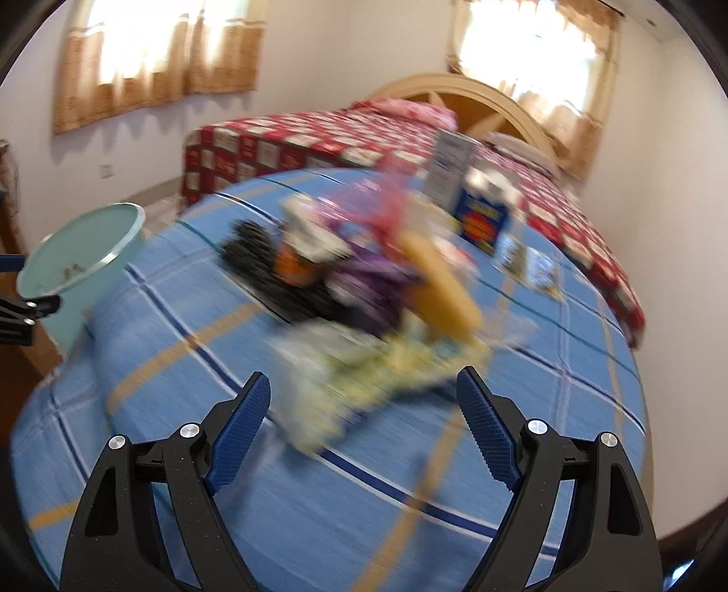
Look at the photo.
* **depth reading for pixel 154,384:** 0.123 metres
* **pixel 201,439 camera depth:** 0.063 metres
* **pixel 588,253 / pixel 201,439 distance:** 0.743 metres
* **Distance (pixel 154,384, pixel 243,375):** 0.056 metres
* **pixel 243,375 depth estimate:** 0.150 metres
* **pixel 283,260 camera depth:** 0.180 metres
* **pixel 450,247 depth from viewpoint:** 0.228 metres
